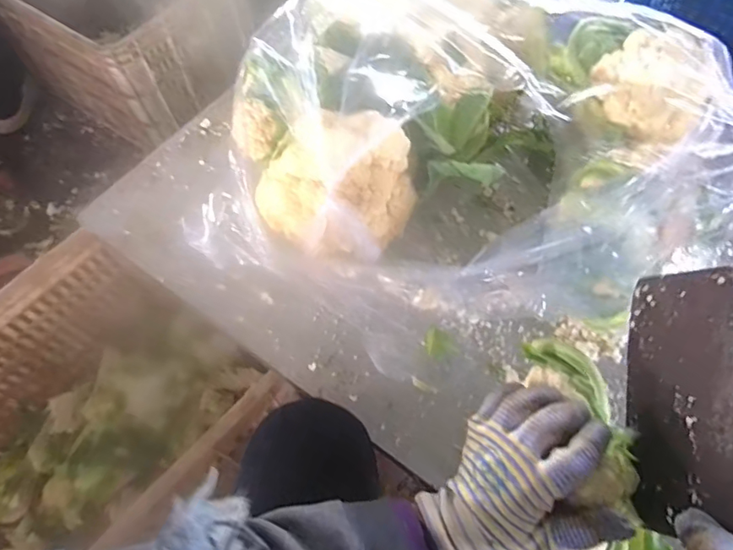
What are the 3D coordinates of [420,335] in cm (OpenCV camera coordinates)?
(5.8, 6.5, 55.1)

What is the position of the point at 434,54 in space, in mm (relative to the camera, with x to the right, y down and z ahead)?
(72, -234, 532)

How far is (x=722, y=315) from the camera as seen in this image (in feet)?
1.056

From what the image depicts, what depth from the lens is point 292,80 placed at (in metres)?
0.539

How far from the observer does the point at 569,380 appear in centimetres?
40.6

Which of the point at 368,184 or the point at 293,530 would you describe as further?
the point at 368,184

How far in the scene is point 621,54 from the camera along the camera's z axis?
0.500m

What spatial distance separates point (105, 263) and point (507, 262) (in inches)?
22.58

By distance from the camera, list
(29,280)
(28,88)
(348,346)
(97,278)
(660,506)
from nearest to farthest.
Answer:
(660,506) → (348,346) → (29,280) → (97,278) → (28,88)

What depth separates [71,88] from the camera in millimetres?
1088

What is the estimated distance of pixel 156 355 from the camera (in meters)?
0.826

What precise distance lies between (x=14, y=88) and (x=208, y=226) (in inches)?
37.33

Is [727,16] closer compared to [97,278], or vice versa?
[97,278]

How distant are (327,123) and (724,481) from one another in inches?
16.52

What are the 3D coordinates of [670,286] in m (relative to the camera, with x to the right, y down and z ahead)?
(0.214, 0.008, 0.360)

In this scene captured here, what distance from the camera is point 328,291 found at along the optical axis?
557 millimetres

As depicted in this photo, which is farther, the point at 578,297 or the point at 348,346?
the point at 348,346

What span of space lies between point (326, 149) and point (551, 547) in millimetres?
375

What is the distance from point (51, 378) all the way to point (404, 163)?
0.631 metres

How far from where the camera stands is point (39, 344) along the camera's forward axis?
2.362 feet

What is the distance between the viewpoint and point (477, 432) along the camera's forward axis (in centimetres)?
38.3

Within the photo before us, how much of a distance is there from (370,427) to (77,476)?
1.719 feet

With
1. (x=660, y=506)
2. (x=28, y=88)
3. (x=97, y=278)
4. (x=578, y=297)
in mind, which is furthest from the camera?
(x=28, y=88)
